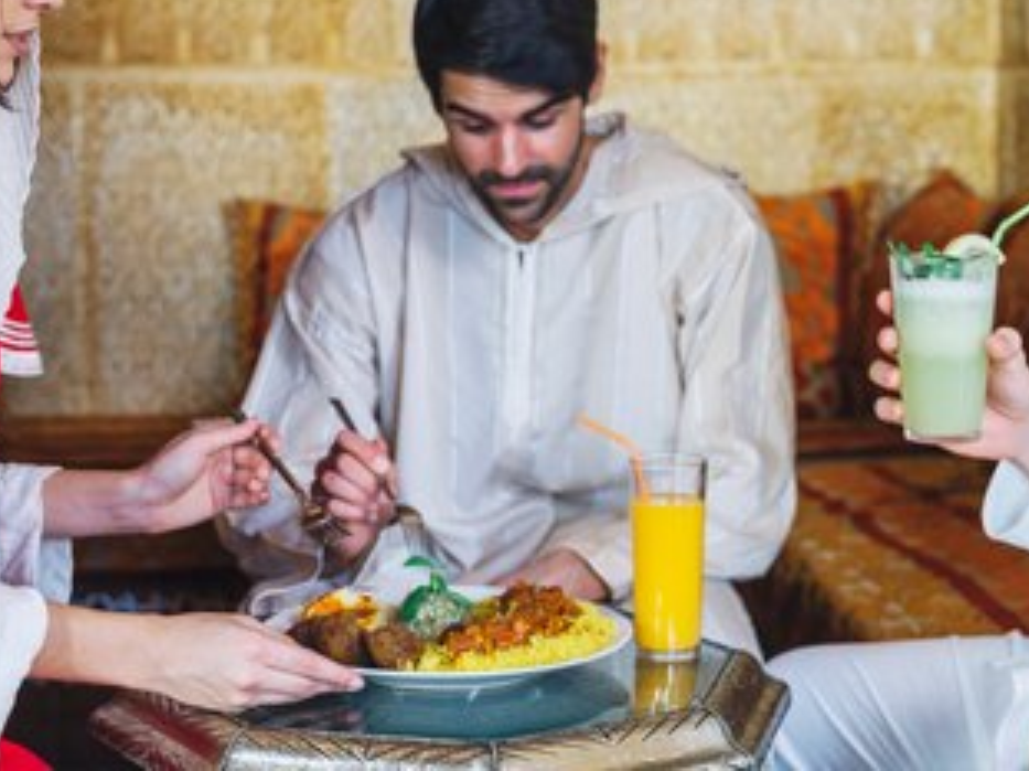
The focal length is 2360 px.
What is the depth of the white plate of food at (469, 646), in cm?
230.7
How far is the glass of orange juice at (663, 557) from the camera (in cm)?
248.2
